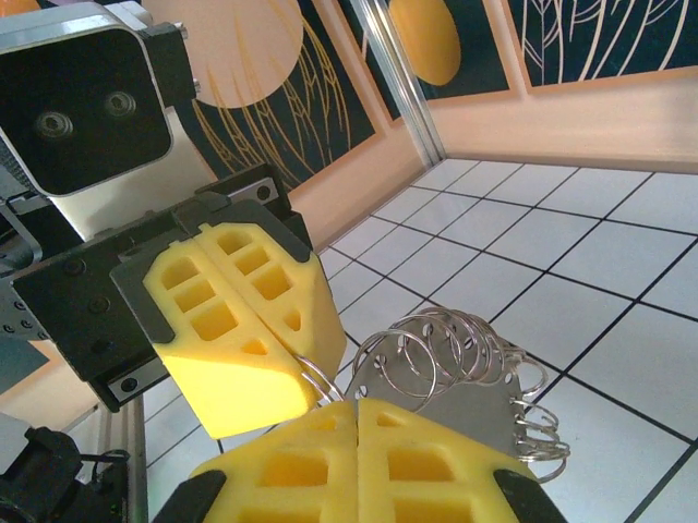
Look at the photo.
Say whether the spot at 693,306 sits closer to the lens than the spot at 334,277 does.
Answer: Yes
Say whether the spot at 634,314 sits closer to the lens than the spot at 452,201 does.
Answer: Yes
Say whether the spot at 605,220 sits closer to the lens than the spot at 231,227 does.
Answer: No
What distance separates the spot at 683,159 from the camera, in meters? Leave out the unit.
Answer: 0.507
